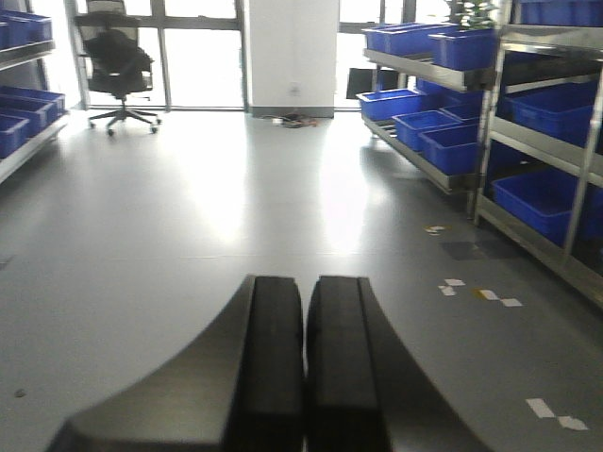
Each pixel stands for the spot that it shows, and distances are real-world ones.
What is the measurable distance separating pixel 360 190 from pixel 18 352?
1.972 m

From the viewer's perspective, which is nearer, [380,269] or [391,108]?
[380,269]

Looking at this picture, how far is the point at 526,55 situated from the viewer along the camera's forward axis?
2.170 m

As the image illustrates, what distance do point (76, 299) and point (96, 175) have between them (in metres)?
1.435

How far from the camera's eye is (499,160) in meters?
2.497

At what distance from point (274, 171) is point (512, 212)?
1.502 m

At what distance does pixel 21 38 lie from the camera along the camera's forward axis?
266.0 centimetres

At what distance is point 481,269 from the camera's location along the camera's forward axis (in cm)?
203.3

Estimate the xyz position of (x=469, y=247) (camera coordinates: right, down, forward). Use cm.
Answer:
(78.7, 10.0, 221.6)

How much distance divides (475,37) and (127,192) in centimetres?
199.6

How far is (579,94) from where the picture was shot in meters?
2.145

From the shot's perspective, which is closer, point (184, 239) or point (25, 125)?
point (184, 239)

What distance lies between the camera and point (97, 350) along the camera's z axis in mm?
1448

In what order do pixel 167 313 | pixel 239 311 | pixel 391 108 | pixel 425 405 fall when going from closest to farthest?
pixel 425 405 < pixel 239 311 < pixel 167 313 < pixel 391 108

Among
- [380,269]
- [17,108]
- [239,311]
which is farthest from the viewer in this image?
[17,108]

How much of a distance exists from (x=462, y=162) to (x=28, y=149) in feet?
8.202

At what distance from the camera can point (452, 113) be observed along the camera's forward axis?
3222 mm

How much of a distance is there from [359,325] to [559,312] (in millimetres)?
1934

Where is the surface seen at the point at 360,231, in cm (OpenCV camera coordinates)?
(29.6, 2.7, 231.6)

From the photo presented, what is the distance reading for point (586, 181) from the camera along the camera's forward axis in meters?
1.747

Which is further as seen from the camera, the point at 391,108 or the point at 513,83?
the point at 391,108

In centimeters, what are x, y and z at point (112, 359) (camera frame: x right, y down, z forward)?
(-56.9, 40.1, 142.3)

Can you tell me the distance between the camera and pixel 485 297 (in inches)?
72.50
